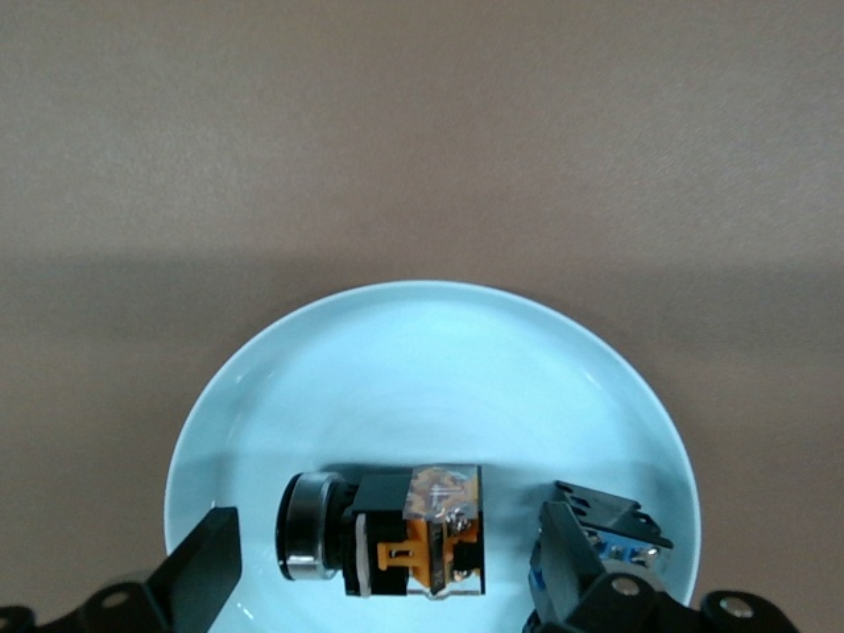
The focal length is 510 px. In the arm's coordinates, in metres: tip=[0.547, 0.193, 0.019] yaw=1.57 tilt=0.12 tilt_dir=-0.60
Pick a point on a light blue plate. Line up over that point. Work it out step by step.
Light blue plate: at (402, 372)
Spot straight below the gripper: (394, 515)
Offset right in the image ~ 0.000 m
Offset up in the image ~ 0.041 m
Image right, in the arm's axes = (cos(yaw), sin(yaw)) = (cos(1.57), sin(1.57)) = (0.001, 1.000)
Image up, in the arm's axes = (-sin(yaw), cos(yaw)) = (-1.000, 0.001)
Move = offset right * image right + offset up * image up = 0.000 * (0.001, 1.000) + 0.041 * (-1.000, 0.001) = (-0.041, 0.000) m
Target = tip + move = (0.547, 0.193) + (-0.041, 0.000) = (0.506, 0.193) m
Distance to move = sqrt((-0.041)**2 + 0.000**2) = 0.041 m
Lined up to begin with (within 0.02 m)? 0.041 >= 0.02, so no
